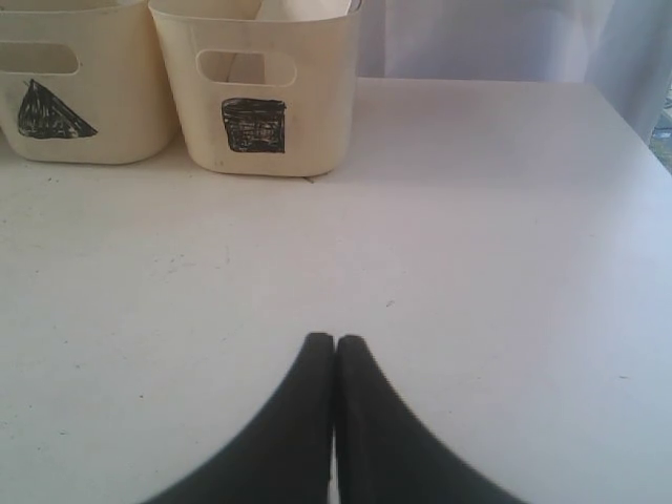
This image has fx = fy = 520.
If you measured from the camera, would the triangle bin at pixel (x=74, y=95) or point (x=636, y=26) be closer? triangle bin at pixel (x=74, y=95)
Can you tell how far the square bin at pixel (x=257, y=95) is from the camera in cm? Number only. 42.9
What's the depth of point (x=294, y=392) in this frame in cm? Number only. 8.6
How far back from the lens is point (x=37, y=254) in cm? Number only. 40.1
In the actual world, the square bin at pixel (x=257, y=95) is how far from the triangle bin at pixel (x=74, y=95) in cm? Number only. 16.5
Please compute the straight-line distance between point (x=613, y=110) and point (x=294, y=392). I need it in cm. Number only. 61.4
